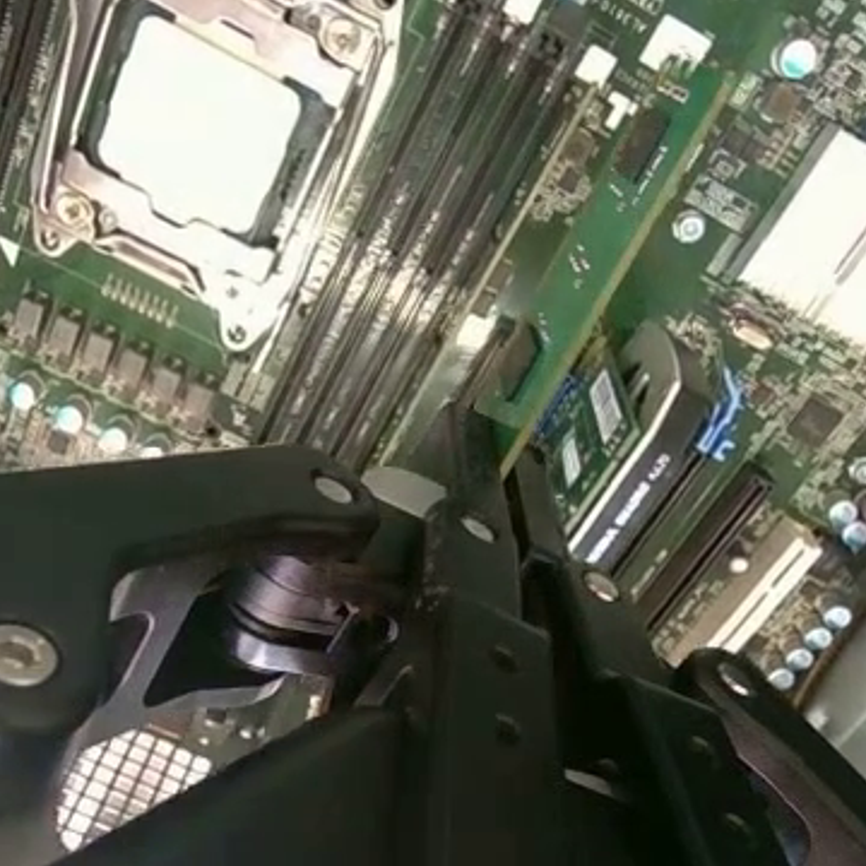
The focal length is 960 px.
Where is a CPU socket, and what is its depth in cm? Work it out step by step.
Pixel: (217, 97)
Edge pixels: (49, 105), (352, 172)
Size in pixels = sqrt((352 - 49)^2 + (172 - 105)^2) = 310 px
Real size ≈ 7.8 cm
Distance from the camera = focal length * real size / size in pixels = 960 * 7.8 / 310 = 24.2 cm
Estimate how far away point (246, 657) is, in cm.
11.2
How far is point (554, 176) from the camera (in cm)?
24.0
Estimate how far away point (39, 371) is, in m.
0.278
